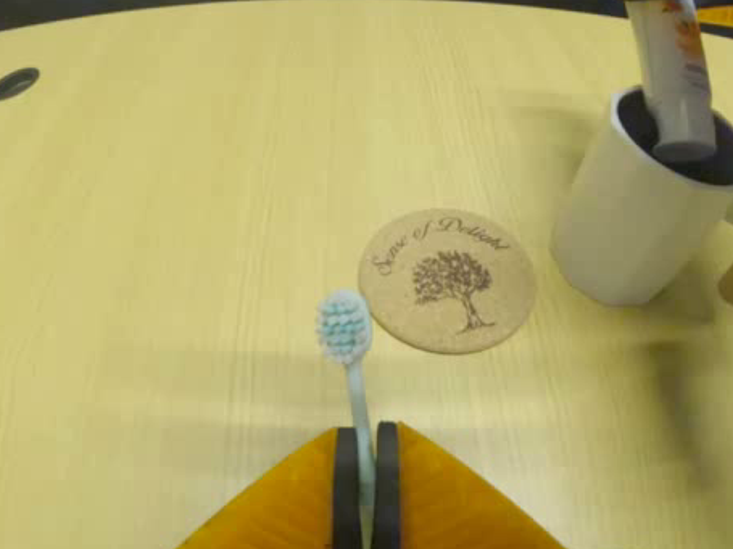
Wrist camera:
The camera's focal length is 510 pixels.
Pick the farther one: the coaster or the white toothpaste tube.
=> The coaster.
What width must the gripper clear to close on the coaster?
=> 11.0 centimeters.
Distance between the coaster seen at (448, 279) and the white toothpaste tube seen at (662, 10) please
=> 22.1 centimeters.
